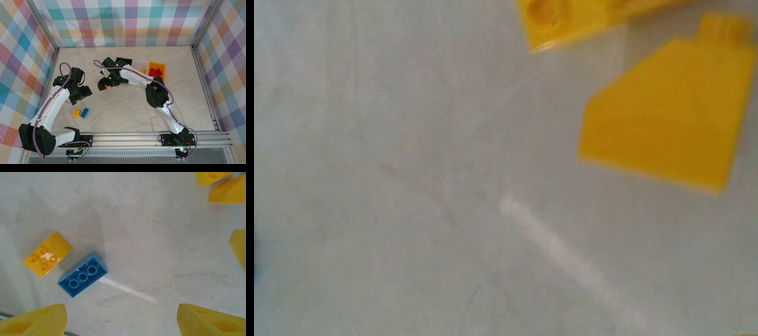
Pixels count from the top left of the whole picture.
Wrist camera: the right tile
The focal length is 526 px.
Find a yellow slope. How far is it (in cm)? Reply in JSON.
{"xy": [669, 107], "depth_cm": 10.5}
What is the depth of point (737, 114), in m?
0.100
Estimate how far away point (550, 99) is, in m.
0.150
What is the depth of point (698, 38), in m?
0.104
